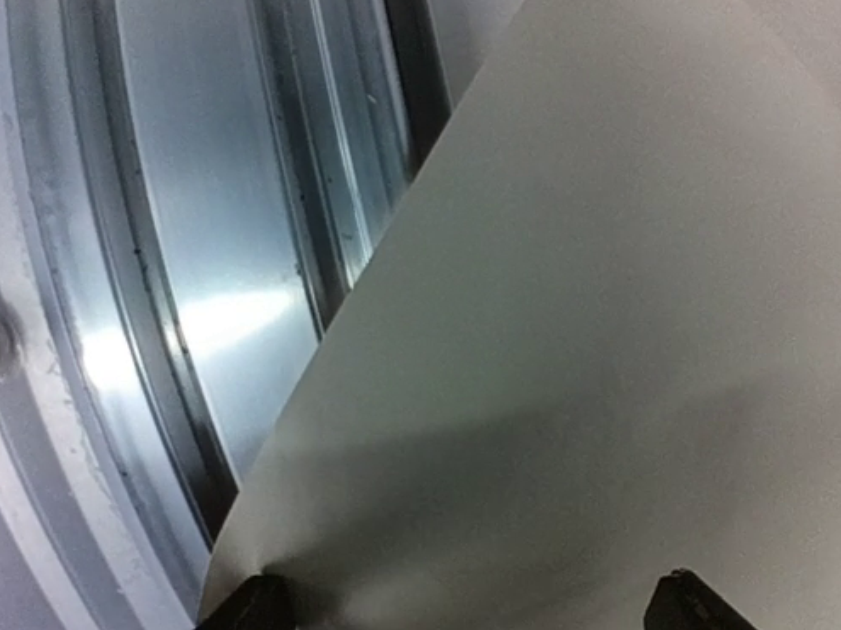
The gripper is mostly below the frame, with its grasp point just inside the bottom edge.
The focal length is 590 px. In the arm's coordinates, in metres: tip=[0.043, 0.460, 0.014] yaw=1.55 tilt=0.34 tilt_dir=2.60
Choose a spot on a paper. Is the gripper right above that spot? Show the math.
Paper: pixel (687, 308)
Going straight down, the gripper lands at: (470, 571)
Gap right in the picture ≈ 0.043 m
Gap up in the picture ≈ 0.049 m
Picture right, in the arm's axes = (cos(yaw), sin(yaw)) = (cos(1.55), sin(1.55)) = (0.021, 1.000)
Picture up, in the arm's axes = (-sin(yaw), cos(yaw)) = (-1.000, 0.021)
Move = gap right · picture right + gap up · picture up = 0.043 · (0.021, 1.000) + 0.049 · (-1.000, 0.021) = (-0.048, 0.044) m
Target = tip + move = (0.043, 0.460) + (-0.048, 0.044) = (-0.005, 0.504) m
Length of the move = √((-0.048)² + 0.044²) = 0.065 m
Lined up (within 0.02 m)? 0.065 ≥ 0.02, so no
